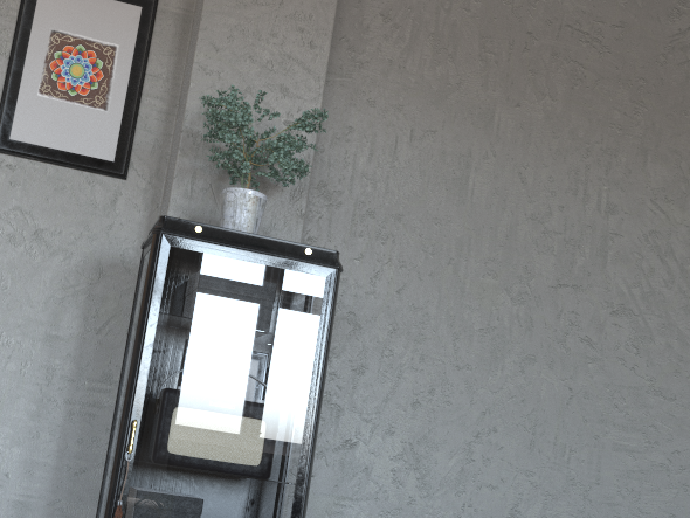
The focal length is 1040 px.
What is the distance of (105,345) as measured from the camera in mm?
3456

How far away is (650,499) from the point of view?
401 centimetres

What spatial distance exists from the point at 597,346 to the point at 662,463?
522 mm

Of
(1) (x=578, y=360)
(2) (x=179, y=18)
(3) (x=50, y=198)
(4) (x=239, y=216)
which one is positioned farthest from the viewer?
(1) (x=578, y=360)

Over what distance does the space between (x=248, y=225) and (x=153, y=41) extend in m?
0.95

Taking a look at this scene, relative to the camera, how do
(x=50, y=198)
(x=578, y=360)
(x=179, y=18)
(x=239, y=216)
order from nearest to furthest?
1. (x=239, y=216)
2. (x=50, y=198)
3. (x=179, y=18)
4. (x=578, y=360)

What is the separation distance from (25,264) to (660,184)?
2489 millimetres

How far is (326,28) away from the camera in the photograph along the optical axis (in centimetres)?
367

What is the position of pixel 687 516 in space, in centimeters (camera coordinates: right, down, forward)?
(132, 100, 404)

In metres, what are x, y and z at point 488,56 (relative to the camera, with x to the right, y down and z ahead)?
(0.55, -0.78, 4.08)

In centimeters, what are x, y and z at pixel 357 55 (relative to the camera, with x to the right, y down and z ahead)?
(4, -76, 391)

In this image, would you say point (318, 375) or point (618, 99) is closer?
point (318, 375)

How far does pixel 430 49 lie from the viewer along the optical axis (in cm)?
401

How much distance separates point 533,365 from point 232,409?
144 centimetres

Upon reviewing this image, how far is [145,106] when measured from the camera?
3.63 meters

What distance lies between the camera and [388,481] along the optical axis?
3691 millimetres

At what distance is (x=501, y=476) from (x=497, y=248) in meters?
0.85

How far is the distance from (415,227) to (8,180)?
4.80ft

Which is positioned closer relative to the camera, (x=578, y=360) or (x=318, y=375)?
(x=318, y=375)

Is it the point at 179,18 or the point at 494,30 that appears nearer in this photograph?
the point at 179,18

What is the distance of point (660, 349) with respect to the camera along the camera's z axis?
4120mm

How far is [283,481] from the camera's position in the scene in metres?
2.95

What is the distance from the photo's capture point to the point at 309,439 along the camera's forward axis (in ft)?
9.81
